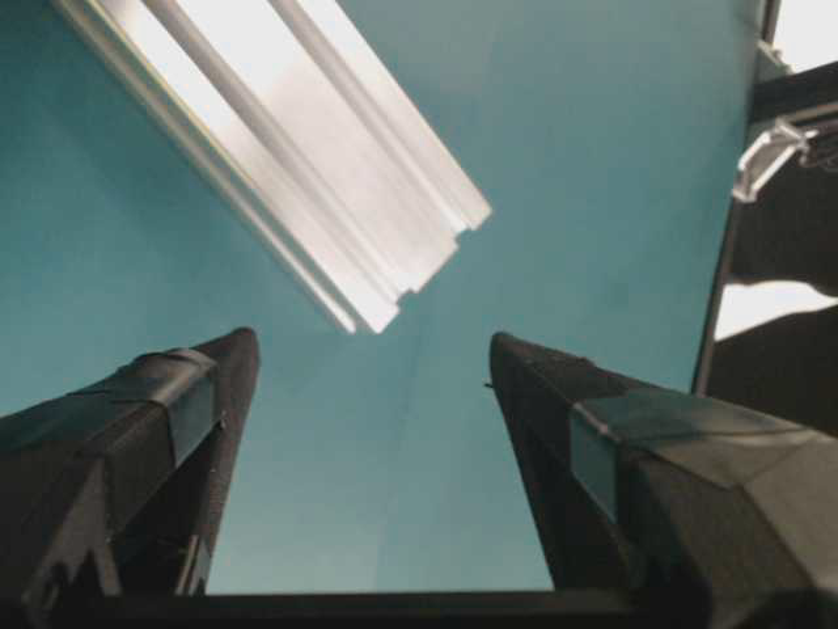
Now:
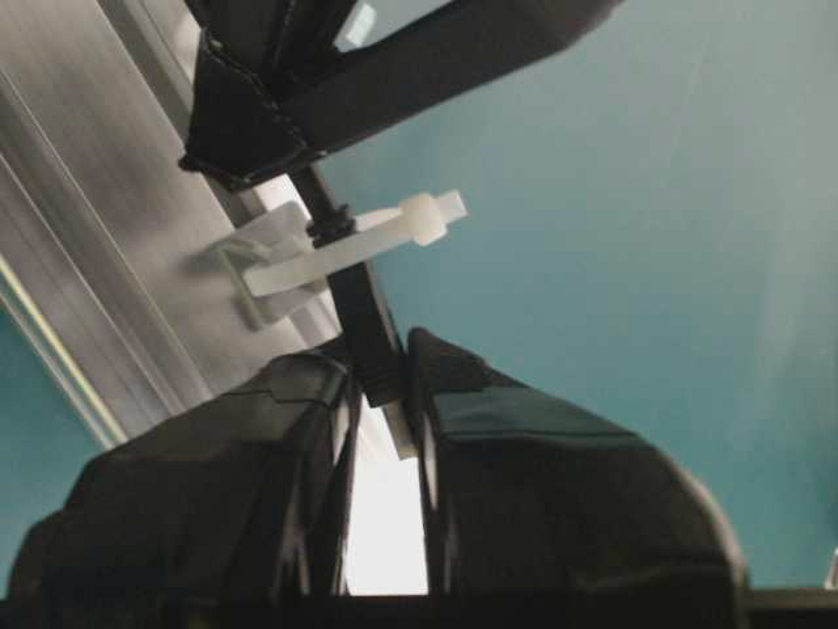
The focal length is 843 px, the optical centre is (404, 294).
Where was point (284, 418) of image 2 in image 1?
on the gripper
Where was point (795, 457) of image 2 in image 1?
[696, 85]
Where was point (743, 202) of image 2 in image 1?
out of view
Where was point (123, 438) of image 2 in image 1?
[101, 11]
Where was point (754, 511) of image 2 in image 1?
[659, 127]
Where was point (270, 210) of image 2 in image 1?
out of view
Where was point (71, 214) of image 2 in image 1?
out of view
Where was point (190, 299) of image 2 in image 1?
out of view
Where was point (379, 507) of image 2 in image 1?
[301, 73]
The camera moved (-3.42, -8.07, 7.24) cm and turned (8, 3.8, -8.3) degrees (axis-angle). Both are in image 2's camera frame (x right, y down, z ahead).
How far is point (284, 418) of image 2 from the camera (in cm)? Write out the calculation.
Match in image 1: it moves with the camera, so can't triangulate
Depth: about 9.2 cm
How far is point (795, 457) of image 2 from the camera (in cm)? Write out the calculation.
Match in image 1: (696, 85)
Lens distortion: small
Corrected for the turn = (696, 85) rotated by (-8, -3.8, 8.3) degrees = (647, 247)
Parallax in y = 247 - 457 = -210 px
Pixels from centre = 247 - 294 = -47 px
Depth = (focal length * move down - pixels from centre * move ahead) / parallax = (843 * (-8.07) - (-47) * 7.24) / (-210) = (-6803.01 - (-340.28)) / (-210) = -6462.73 / (-210) = 30.8 cm
